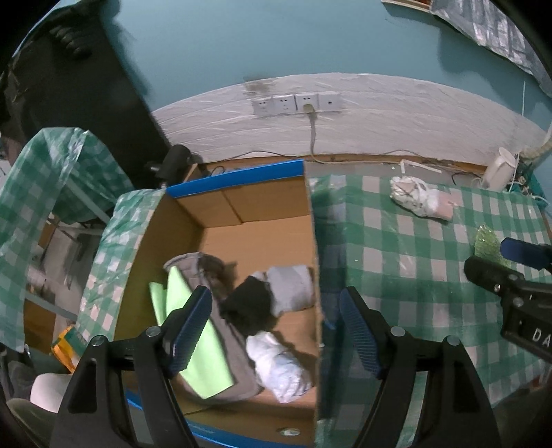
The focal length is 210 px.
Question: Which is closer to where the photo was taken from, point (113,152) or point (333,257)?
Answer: point (333,257)

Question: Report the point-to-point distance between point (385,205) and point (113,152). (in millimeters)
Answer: 947 mm

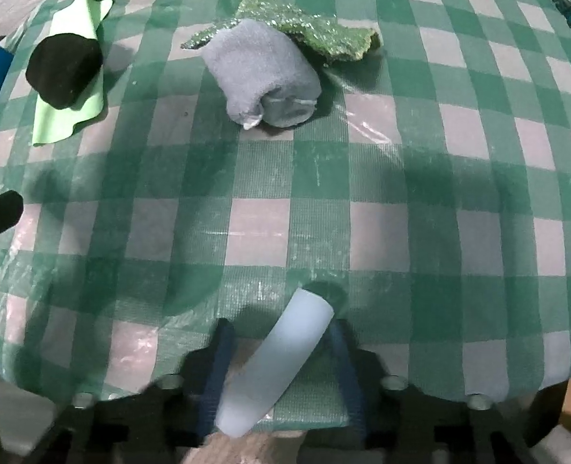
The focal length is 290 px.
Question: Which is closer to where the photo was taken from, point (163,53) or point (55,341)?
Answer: point (55,341)

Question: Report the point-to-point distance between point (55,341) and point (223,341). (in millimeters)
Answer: 128 mm

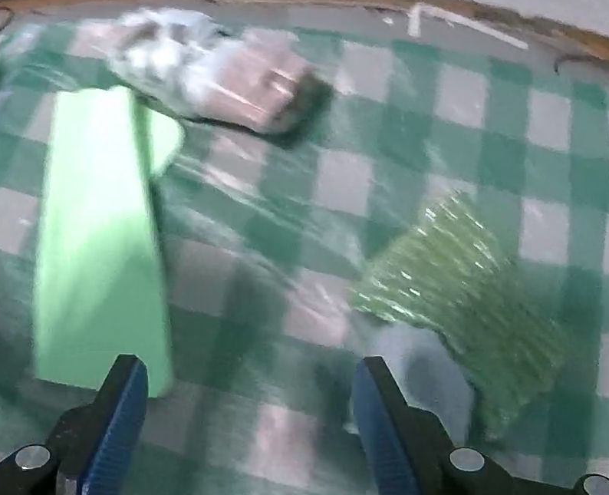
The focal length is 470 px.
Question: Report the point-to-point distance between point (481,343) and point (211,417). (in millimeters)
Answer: 137 mm

